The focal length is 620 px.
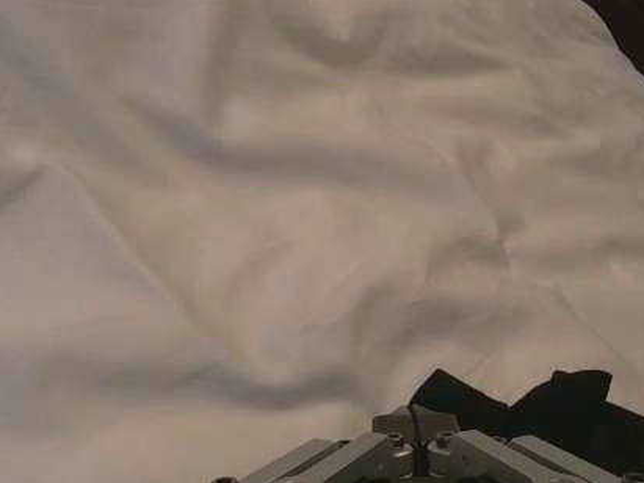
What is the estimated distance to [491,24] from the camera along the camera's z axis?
0.629 metres

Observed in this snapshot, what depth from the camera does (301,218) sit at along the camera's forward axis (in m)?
0.266

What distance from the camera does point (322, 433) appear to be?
195mm

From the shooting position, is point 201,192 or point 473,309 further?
point 473,309

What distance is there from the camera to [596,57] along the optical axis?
1.068 m

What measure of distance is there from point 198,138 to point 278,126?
0.163ft

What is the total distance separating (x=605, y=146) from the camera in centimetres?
63.4

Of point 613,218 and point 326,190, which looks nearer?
point 326,190

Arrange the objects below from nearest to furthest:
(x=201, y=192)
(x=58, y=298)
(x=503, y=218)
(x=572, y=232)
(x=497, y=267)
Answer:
(x=58, y=298), (x=201, y=192), (x=497, y=267), (x=503, y=218), (x=572, y=232)

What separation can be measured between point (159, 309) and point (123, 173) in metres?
0.056

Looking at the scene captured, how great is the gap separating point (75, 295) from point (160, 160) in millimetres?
75

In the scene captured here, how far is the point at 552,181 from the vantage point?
474 mm

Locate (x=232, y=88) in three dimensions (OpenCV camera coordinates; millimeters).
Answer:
(-39, -67, 282)

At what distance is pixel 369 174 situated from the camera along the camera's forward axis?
314mm

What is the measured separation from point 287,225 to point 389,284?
0.160ft

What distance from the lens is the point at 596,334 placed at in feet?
1.114

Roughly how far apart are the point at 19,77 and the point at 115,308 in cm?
8.1

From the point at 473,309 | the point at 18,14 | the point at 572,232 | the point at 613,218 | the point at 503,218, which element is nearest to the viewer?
the point at 18,14

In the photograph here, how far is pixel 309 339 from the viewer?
0.712ft

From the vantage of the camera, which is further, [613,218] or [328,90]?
[613,218]

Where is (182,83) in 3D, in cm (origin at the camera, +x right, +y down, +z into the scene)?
(-5.5, -6.2, 25.8)

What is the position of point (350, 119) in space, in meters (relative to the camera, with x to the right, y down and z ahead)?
(0.016, -0.065, 0.341)

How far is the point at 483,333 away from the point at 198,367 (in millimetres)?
140
